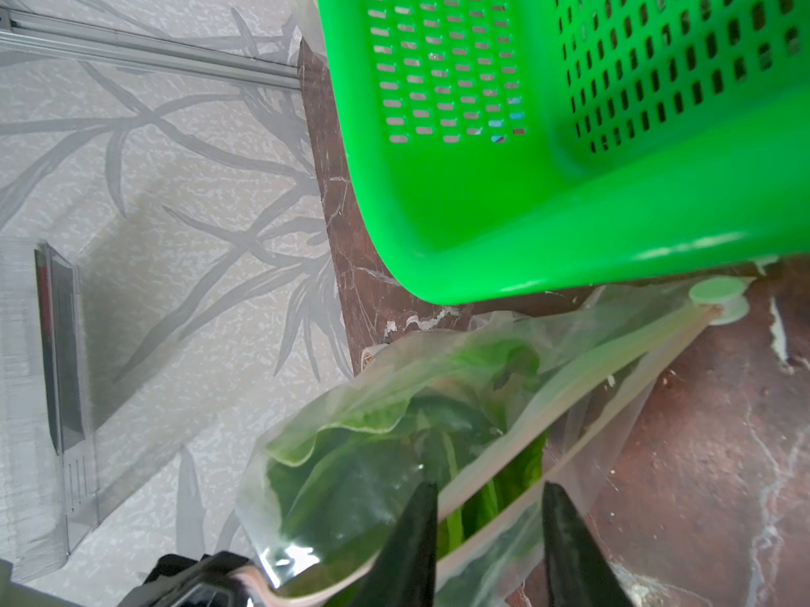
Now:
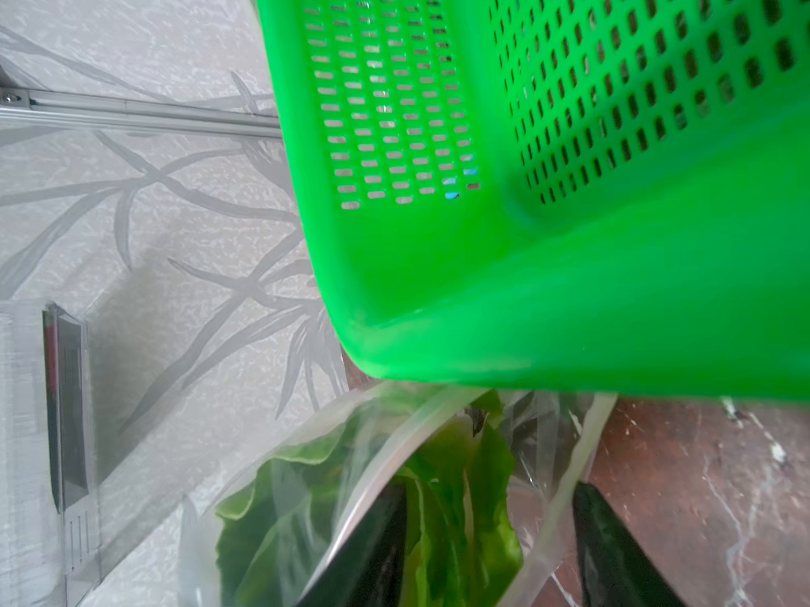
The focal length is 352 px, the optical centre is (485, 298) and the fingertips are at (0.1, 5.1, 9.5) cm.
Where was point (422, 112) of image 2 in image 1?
[471, 47]
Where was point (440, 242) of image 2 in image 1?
[486, 183]
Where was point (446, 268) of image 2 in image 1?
[492, 209]
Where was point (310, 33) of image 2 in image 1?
out of view
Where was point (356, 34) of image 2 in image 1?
out of view
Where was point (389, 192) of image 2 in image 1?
[437, 129]
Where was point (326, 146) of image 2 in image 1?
[375, 73]
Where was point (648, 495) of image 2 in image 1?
[681, 442]
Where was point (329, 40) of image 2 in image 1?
out of view
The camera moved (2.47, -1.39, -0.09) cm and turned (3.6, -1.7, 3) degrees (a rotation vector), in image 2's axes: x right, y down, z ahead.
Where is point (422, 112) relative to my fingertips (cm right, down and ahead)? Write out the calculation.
In image 1: (471, 47)
Lens distortion: small
With the camera's turn undone = (471, 47) rotated by (-3.6, 1.7, -3) degrees = (470, 80)
Parallax in x = 470 - 422 = 48 px
Pixels from centre = 470 - 485 = -15 px
Depth = (focal length × move right - pixels from centre × move ahead) / parallax = (352 × 2.47 - (-15) × (-0.09)) / 48 = (869.44 - 1.35) / 48 = 868.09 / 48 = 18.1 cm
Right of the camera ≈ -3.3 cm
Down from the camera ≈ -9.0 cm
Offset = (right, down, depth) - fingertips = (-3.3, -9.0, 18.1) - (0.1, 5.1, 9.5) = (-3.4, -14.1, 8.6) cm
Between the fingers? no
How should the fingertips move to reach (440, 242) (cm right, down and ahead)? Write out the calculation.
In image 1: (486, 183)
Lens distortion: small
With the camera's turn undone = (486, 183) rotated by (-3.6, 1.7, -3) degrees = (491, 207)
Parallax in x = 491 - 440 = 51 px
Pixels from centre = 491 - 485 = 6 px
Depth = (focal length × move right - pixels from centre × move ahead) / parallax = (352 × 2.47 - 6 × (-0.09)) / 51 = (869.44 - (-0.54)) / 51 = 869.98 / 51 = 17.1 cm
Right of the camera ≈ -2.2 cm
Down from the camera ≈ -2.5 cm
Offset = (right, down, depth) - fingertips = (-2.2, -2.5, 17.1) - (0.1, 5.1, 9.5) = (-2.3, -7.6, 7.6) cm
Between the fingers? no
